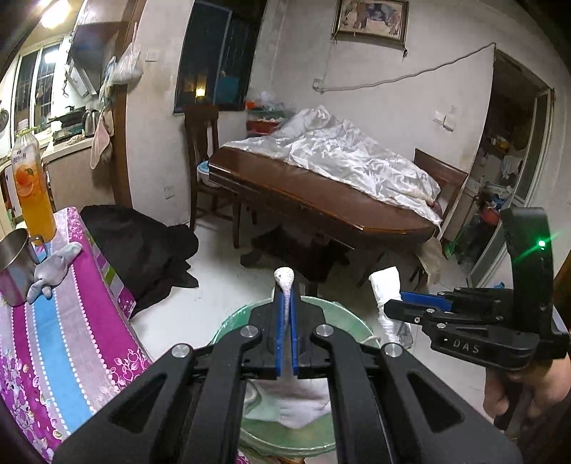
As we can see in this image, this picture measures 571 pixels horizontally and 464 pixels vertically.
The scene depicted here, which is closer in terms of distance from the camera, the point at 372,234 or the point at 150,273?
the point at 372,234

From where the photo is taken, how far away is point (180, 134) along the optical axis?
4.203 feet

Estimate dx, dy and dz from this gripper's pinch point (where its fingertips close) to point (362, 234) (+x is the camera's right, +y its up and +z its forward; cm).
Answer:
(19.2, 3.9, 41.3)

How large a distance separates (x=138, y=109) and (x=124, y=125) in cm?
12.8

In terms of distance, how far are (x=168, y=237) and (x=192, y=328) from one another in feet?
2.159

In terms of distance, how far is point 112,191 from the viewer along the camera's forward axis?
1.208 metres

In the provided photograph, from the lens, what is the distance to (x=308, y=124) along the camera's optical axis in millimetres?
1489

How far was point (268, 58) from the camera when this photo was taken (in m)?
1.546

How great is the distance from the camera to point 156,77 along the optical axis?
884 millimetres

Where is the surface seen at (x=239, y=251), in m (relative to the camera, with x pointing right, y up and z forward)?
(-0.338, -0.108, 1.522)

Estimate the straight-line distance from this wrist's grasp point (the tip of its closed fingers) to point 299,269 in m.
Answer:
1.076

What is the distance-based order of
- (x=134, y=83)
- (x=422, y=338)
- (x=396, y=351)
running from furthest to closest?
(x=422, y=338), (x=134, y=83), (x=396, y=351)

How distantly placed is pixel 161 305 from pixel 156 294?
0.233 ft

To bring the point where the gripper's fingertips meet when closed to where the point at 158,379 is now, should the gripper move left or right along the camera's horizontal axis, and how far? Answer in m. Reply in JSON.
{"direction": "left", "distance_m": 0.041}

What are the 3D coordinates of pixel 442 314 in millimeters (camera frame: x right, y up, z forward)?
(117, -60, 127)

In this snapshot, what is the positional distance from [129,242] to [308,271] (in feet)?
3.467

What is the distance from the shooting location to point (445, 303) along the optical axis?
16.0 cm

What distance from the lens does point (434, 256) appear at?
109.3 cm

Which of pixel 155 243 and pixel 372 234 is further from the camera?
pixel 155 243

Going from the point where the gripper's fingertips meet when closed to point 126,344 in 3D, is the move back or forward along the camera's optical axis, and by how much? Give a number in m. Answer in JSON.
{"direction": "forward", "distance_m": 0.076}

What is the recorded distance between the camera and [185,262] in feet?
4.255

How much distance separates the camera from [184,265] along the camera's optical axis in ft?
4.209

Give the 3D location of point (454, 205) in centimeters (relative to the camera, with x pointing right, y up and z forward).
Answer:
(122.6, 22.7, 126.4)

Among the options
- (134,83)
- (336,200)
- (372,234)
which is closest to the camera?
(372,234)

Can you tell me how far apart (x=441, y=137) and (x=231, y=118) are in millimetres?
1672

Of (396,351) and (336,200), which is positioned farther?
(336,200)

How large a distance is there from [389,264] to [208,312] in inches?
55.05
